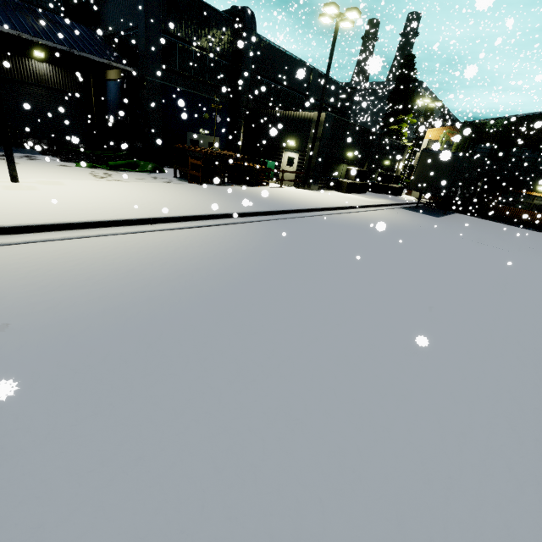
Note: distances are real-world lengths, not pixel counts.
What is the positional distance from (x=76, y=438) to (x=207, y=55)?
2345cm

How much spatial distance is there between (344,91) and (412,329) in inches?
1355

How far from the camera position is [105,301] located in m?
4.05

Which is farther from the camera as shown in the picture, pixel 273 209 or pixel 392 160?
pixel 392 160

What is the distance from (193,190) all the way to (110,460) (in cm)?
1152

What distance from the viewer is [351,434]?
2682 millimetres

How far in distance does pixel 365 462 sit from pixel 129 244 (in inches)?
235

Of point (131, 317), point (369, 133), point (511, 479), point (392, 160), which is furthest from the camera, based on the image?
point (392, 160)

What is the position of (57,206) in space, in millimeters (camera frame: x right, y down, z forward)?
(-5508, -1669, 6980)

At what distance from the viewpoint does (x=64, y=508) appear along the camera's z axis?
1853 millimetres

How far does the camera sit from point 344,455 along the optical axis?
249 centimetres

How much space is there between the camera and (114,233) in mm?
6473

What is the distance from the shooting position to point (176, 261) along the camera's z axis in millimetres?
5703

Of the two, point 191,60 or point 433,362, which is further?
point 191,60

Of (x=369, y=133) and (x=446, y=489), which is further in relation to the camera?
(x=369, y=133)

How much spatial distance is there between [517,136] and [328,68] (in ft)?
75.5

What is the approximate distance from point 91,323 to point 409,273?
727 cm

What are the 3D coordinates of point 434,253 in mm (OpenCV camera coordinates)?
(5938, -629, 9820)

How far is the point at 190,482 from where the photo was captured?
6.92 feet

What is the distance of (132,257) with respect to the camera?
5.52 meters

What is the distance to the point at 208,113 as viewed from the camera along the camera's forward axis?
803 inches

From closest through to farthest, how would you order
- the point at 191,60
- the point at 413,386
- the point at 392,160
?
the point at 413,386 < the point at 191,60 < the point at 392,160

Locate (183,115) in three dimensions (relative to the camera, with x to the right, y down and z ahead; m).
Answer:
(-1.97, -3.49, 6.08)
